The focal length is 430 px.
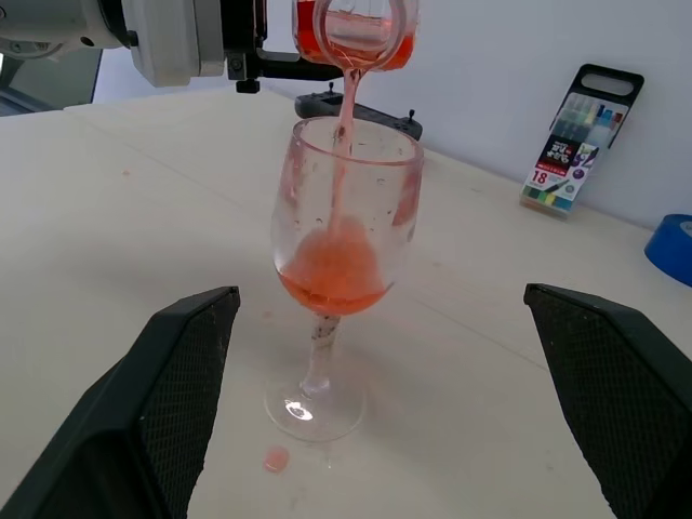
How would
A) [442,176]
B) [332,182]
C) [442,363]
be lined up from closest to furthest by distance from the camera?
[332,182], [442,363], [442,176]

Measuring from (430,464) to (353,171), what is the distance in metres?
0.177

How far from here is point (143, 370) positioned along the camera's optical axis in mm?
64

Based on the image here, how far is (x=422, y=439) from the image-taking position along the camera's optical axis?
261 millimetres

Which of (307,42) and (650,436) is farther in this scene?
(307,42)

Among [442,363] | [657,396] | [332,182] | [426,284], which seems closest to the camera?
[657,396]

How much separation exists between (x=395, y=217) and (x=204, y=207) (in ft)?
1.017

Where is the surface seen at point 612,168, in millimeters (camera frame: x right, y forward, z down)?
(379, 595, -129)

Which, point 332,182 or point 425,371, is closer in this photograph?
point 332,182

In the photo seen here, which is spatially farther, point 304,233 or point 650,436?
point 304,233

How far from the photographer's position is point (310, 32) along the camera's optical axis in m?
0.192

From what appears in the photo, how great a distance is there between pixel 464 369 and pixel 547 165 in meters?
0.373

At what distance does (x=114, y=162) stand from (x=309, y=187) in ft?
1.418

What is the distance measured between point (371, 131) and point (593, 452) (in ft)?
0.546

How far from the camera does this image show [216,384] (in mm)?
87

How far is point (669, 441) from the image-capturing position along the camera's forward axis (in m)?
0.061

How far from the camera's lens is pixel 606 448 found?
7.4 cm

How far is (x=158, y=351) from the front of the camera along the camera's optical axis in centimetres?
6.7

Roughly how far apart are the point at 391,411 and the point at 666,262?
419 mm

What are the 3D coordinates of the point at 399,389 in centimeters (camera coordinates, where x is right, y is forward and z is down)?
(3.8, 29.1, 8.9)

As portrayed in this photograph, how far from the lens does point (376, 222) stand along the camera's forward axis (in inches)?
7.81

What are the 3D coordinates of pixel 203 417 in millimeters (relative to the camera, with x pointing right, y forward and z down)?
(-26, 79, 29)

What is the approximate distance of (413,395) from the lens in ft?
0.946
